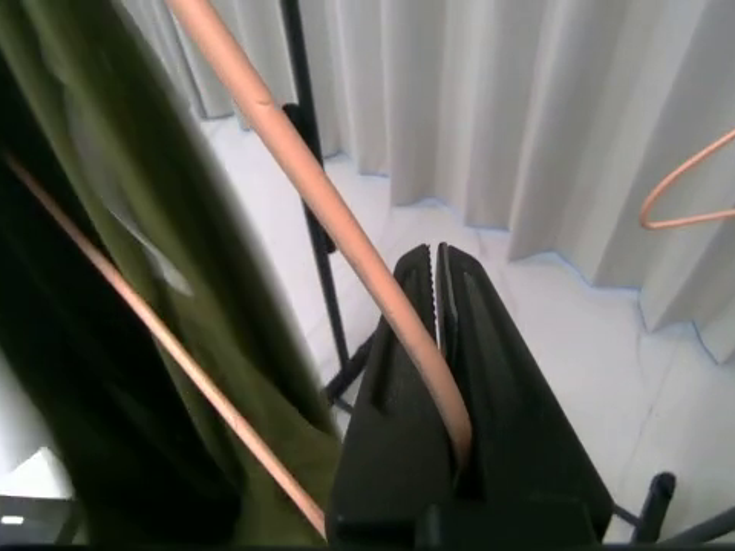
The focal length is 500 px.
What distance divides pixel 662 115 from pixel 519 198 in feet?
1.31

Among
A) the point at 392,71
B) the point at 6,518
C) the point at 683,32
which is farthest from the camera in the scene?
the point at 392,71

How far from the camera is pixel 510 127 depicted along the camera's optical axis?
46.77 inches

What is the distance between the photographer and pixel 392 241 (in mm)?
1459

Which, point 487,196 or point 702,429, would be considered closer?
point 702,429

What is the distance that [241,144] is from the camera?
181.9cm

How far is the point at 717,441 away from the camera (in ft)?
3.37

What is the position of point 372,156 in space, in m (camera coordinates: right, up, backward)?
(0.018, 0.377, -1.565)

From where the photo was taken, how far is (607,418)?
108.1cm

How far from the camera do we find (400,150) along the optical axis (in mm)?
1389

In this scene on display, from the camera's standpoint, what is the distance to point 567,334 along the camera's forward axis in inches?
48.21

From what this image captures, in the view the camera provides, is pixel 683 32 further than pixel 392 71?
No

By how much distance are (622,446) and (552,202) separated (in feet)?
1.96

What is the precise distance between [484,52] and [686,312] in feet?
2.56

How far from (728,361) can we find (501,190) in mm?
697

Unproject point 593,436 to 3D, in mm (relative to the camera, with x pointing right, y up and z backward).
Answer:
(498, -355, -1058)

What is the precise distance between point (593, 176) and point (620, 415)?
55.6 centimetres

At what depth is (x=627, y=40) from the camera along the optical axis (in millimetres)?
895

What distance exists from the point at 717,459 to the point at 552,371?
380mm

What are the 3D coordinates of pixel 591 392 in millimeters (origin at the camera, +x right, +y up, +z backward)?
(524, -273, -1123)

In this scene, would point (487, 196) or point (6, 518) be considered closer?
point (6, 518)

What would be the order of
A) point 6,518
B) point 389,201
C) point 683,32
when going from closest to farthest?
1. point 683,32
2. point 6,518
3. point 389,201

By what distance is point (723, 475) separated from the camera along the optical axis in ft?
3.23
